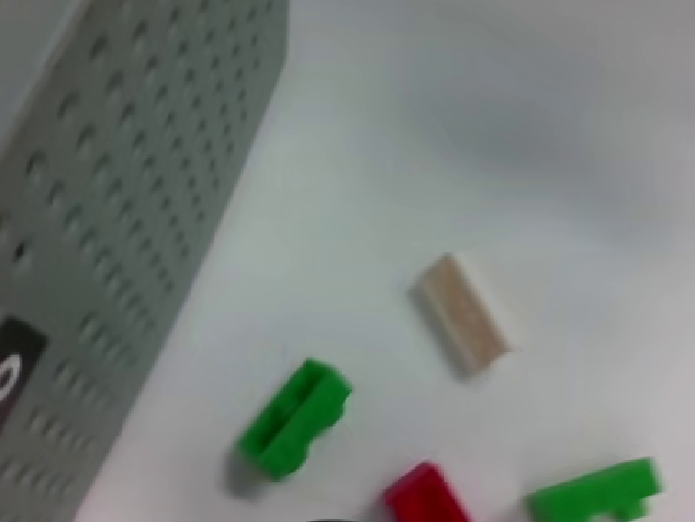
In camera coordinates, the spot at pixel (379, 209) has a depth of 10.3 in.
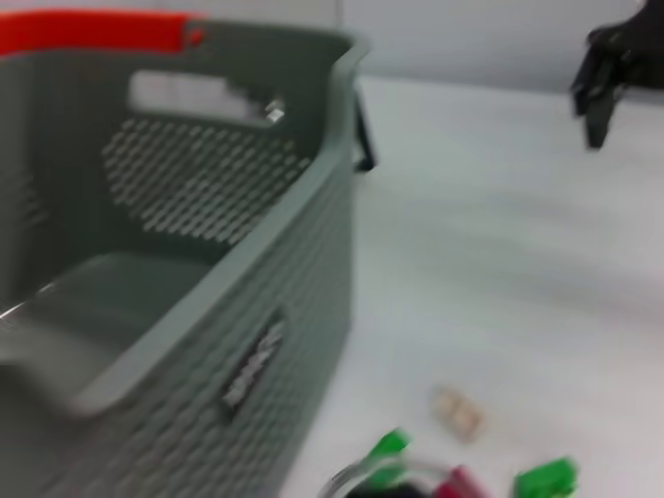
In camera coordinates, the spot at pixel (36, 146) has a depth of 17.3 in.
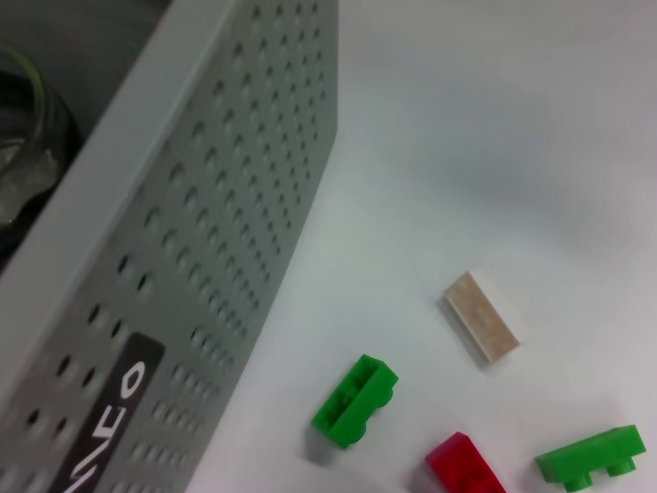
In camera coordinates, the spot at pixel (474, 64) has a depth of 11.2 in.
